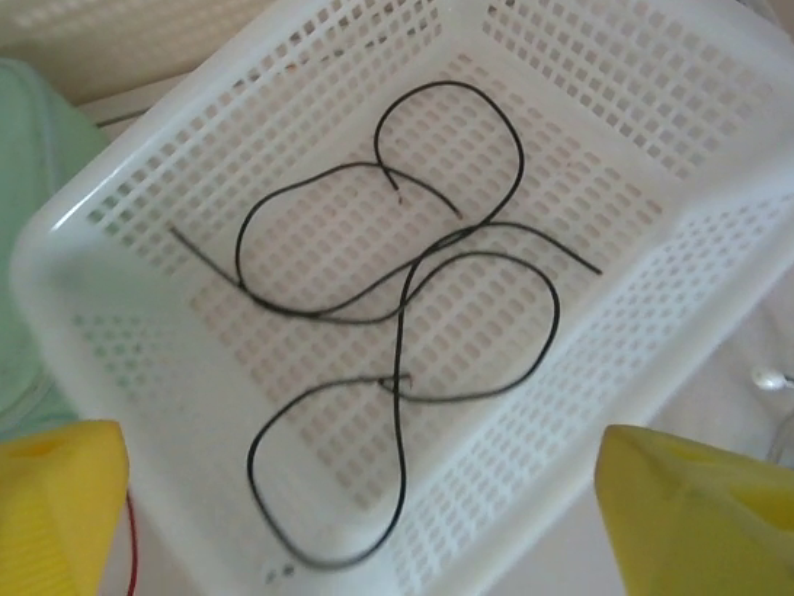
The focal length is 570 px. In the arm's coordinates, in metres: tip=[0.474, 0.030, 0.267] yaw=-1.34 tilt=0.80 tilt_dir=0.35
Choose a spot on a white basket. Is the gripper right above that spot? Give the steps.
White basket: pixel (663, 108)
Going straight down, the gripper lands at: (413, 445)
Offset right in the image ≈ 0.150 m
Offset up in the image ≈ 0.182 m
Image right, in the arm's axes = (cos(yaw), sin(yaw)) = (cos(-1.34), sin(-1.34)) = (0.229, -0.973)
Image up, in the arm's axes = (-sin(yaw), cos(yaw)) = (0.973, 0.229)
Move = offset right · image right + offset up · image up = 0.150 · (0.229, -0.973) + 0.182 · (0.973, 0.229) = (0.211, -0.104) m
Goal = tip + move = (0.474, 0.030) + (0.211, -0.104) = (0.685, -0.074) m
Distance to move = √(0.211² + (-0.104)²) = 0.235 m
Lined up (within 0.02 m)? 0.235 ≥ 0.02, so no
